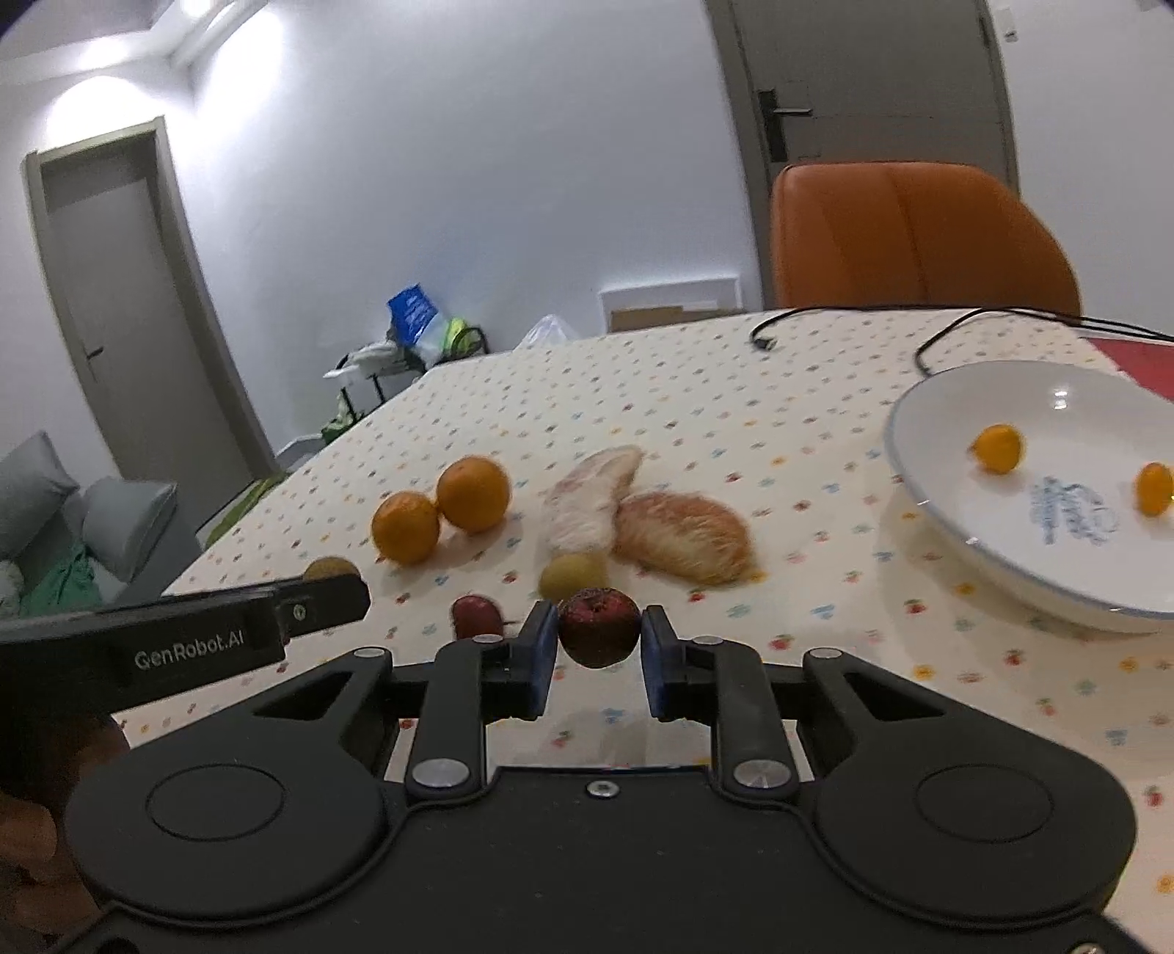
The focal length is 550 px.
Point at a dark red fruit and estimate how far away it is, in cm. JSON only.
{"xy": [597, 626], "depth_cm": 12.8}
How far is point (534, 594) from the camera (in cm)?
24.0
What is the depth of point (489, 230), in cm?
172.0
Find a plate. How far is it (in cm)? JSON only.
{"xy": [947, 425], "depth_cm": 23.8}
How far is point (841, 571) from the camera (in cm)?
20.5
